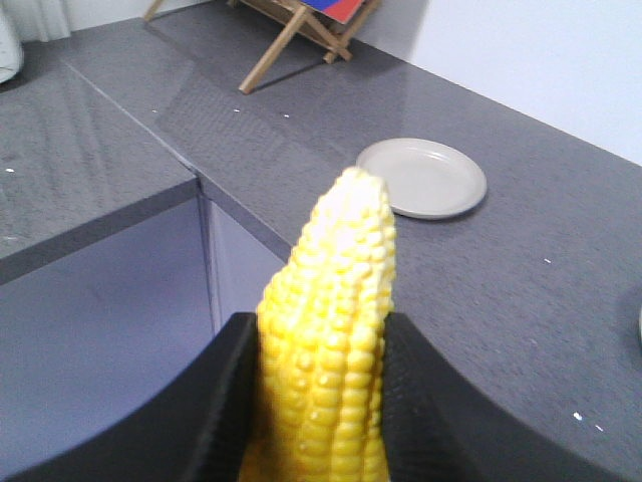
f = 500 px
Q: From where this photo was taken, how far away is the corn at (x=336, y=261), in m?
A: about 0.106m
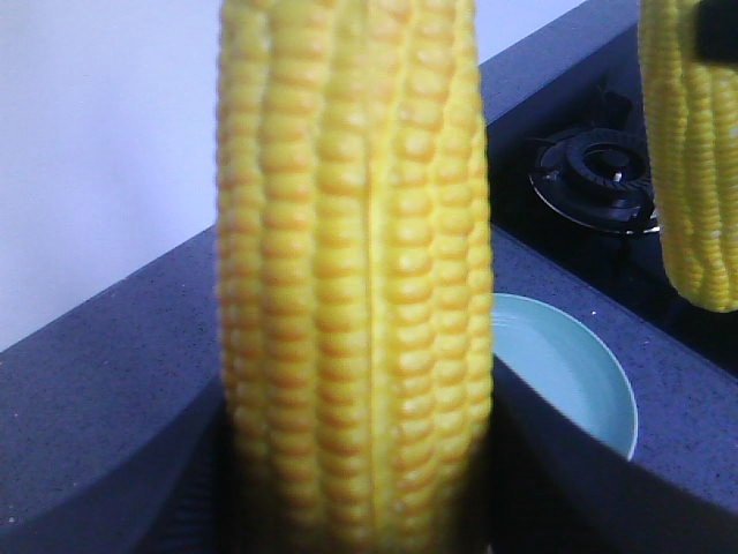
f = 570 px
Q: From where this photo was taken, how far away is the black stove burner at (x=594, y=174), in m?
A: about 0.591m
